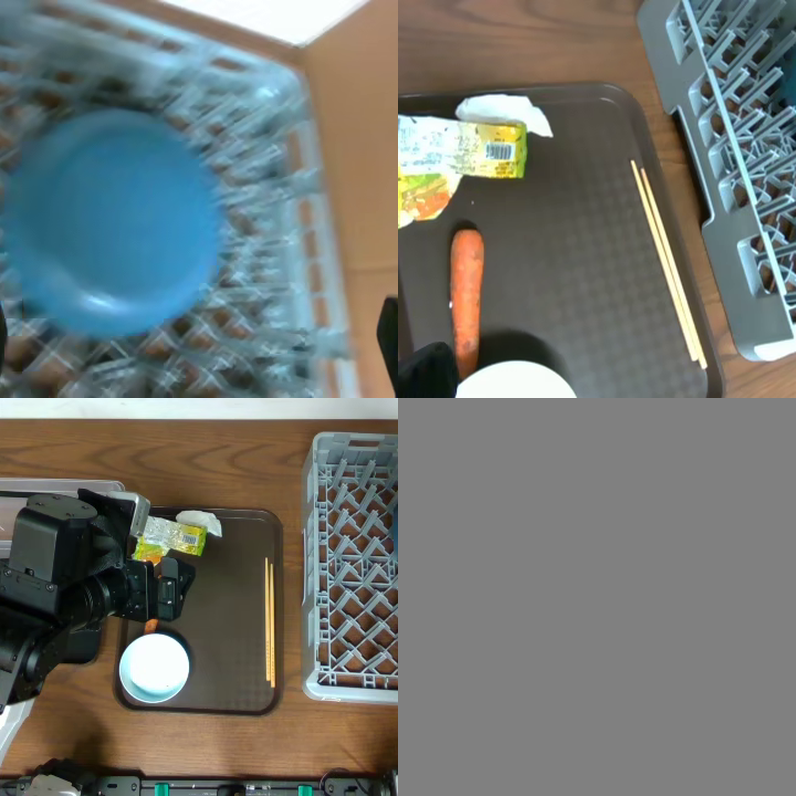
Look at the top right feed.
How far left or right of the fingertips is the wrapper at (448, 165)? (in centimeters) Left 19 centimeters.
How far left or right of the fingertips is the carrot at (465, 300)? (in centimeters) Left 16 centimeters.
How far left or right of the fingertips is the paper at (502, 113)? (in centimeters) Left 15 centimeters.
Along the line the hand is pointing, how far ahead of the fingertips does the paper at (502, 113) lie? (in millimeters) Around 351 millimeters.
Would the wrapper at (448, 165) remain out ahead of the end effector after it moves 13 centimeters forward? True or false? True.
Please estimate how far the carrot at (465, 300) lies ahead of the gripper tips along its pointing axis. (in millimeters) Around 220 millimeters.
